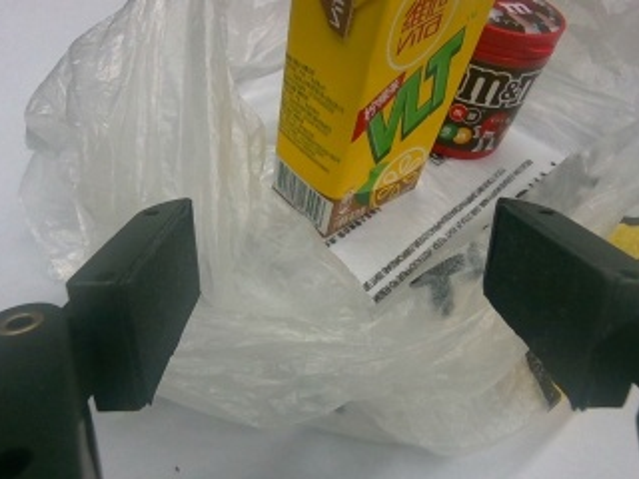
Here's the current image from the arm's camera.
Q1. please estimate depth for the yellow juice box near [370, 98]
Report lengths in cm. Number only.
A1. 14.7

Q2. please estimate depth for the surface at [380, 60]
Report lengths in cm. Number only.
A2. 13.7

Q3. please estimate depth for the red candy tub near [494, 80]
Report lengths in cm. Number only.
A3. 20.9

